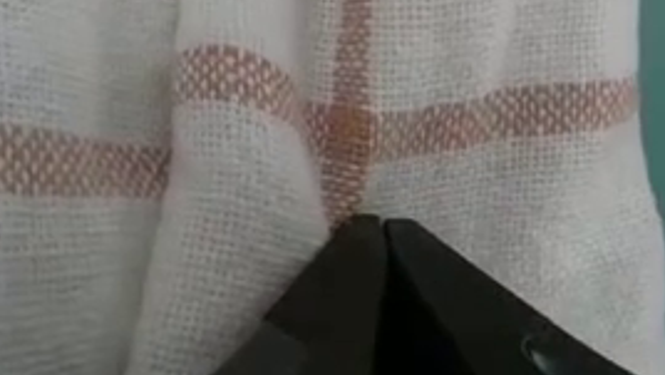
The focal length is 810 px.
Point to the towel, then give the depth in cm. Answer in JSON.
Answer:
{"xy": [274, 137], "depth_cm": 10.1}

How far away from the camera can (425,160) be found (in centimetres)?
10.9

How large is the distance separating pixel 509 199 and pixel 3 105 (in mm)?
65

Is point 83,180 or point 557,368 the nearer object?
point 557,368

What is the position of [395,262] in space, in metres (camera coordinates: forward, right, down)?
(0.093, 0.007, 0.008)

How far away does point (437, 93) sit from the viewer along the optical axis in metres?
0.109

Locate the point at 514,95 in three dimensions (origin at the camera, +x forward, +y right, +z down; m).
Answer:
(0.109, 0.025, -0.013)

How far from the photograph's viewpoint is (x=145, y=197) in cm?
10.3

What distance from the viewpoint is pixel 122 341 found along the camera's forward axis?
10.2cm

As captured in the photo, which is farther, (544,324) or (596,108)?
(596,108)

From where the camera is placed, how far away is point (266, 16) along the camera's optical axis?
0.331 ft

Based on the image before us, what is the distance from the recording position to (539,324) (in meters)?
0.077

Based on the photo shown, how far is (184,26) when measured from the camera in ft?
0.332

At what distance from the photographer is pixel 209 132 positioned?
9.9cm

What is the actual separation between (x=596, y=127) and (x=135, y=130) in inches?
2.43

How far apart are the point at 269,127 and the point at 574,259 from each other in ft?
0.147

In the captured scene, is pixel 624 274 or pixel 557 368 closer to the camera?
pixel 557 368
